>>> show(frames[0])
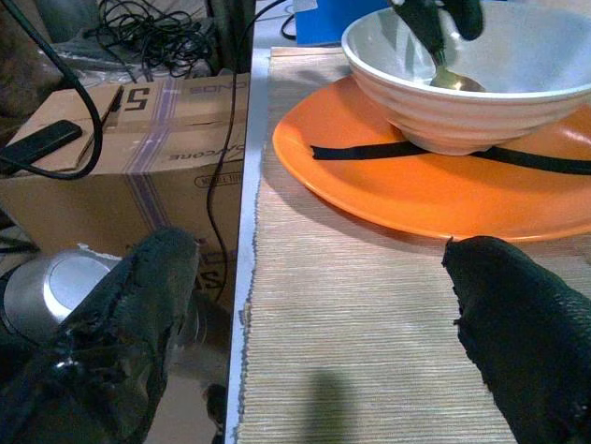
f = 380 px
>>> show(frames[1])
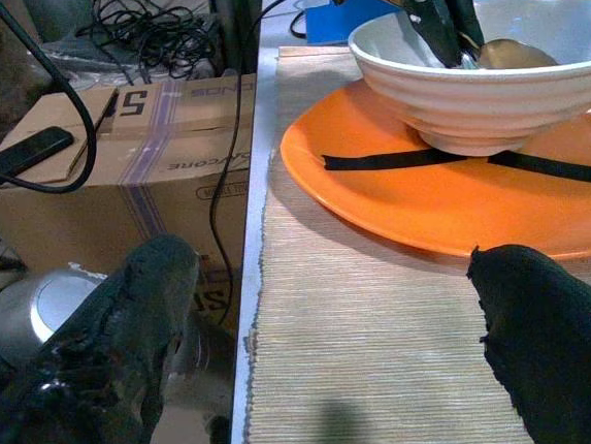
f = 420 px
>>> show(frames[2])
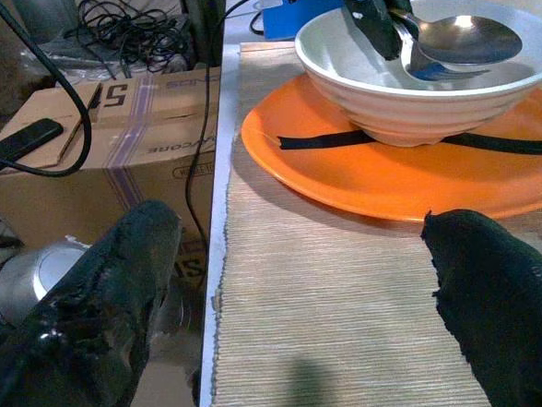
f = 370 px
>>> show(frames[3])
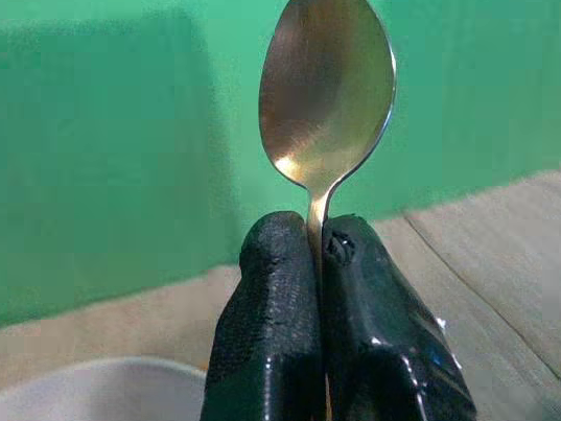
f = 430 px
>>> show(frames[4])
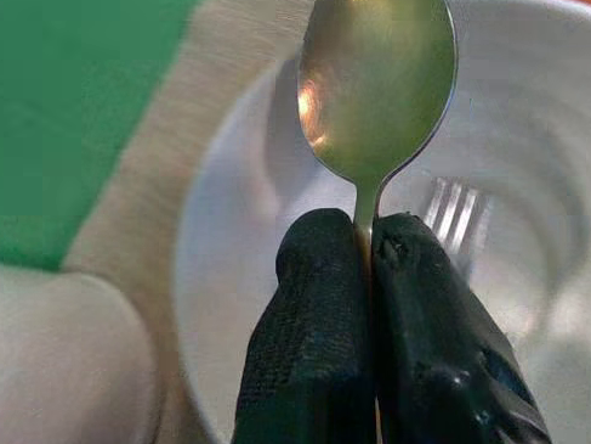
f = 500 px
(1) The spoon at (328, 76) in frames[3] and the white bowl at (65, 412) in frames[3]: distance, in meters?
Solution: 0.172 m or so.
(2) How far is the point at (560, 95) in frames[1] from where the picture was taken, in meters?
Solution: The point at (560, 95) in frames[1] sits about 0.175 m away.
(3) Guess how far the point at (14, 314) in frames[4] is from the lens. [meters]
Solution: I'd say 0.185 m.
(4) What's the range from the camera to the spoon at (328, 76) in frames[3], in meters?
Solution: Roughly 0.108 m.
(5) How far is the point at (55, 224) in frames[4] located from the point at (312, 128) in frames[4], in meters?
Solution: I'd say 0.189 m.
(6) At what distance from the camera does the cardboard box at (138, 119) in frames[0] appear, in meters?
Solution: 0.712 m, roughly.
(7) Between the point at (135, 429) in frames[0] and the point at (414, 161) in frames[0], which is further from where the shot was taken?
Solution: My answer is the point at (414, 161) in frames[0].
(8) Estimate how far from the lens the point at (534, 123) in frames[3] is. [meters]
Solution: Depth: 0.344 m.
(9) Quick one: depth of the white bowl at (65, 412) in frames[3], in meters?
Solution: 0.179 m or so.
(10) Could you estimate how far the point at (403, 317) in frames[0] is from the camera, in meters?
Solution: 0.168 m from the camera.
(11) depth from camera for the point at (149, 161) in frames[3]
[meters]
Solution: I'd estimate 0.251 m.
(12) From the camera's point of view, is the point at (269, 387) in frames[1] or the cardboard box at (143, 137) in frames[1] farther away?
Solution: The cardboard box at (143, 137) in frames[1] lies farther out.
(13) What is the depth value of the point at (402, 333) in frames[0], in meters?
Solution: The camera is 0.163 m from the point at (402, 333) in frames[0].
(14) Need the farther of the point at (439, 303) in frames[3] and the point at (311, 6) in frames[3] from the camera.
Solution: It's the point at (439, 303) in frames[3].
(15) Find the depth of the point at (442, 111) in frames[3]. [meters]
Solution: Depth: 0.304 m.
